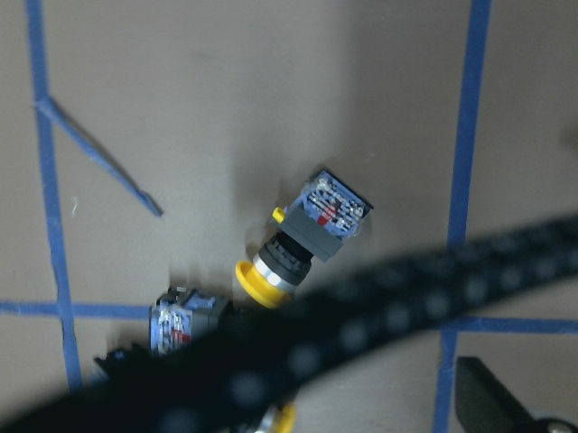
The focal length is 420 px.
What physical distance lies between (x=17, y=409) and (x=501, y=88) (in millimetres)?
370

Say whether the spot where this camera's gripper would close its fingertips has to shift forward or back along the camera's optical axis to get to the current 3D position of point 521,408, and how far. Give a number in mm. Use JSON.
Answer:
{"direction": "back", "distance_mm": 48}

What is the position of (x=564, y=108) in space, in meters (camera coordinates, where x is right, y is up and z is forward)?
(0.145, 0.058, 0.222)

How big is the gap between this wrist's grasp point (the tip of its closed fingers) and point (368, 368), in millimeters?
117

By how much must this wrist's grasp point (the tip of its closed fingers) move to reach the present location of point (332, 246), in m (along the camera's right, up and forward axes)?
(0.009, 0.042, 0.061)

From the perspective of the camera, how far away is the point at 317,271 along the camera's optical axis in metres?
0.255

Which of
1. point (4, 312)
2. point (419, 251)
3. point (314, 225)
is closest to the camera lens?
point (314, 225)

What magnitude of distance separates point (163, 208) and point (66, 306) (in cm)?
9.4

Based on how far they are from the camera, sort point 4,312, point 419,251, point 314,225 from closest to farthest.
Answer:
point 314,225 → point 419,251 → point 4,312

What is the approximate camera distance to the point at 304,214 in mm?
218

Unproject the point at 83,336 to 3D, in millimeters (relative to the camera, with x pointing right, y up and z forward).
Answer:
(-136, -77, 273)

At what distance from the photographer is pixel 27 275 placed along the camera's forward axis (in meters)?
0.267

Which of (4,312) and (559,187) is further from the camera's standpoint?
(4,312)

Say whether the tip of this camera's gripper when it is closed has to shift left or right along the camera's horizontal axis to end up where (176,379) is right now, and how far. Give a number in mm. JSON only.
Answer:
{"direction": "left", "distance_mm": 49}

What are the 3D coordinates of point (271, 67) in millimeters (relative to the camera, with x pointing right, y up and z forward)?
(-11, 83, 228)

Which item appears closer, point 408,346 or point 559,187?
point 559,187

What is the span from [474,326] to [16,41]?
1.025 ft

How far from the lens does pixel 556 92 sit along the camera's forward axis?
0.220m

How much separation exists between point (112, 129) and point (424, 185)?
182 mm

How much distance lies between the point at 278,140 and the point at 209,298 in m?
0.103

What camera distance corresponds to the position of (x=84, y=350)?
276mm

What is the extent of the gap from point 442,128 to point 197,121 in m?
0.137

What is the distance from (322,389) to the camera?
27.0cm

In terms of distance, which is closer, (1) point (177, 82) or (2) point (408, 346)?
(1) point (177, 82)

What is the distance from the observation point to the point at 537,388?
0.848ft

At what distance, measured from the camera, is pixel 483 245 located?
0.793ft

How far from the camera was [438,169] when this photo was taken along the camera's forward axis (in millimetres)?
234
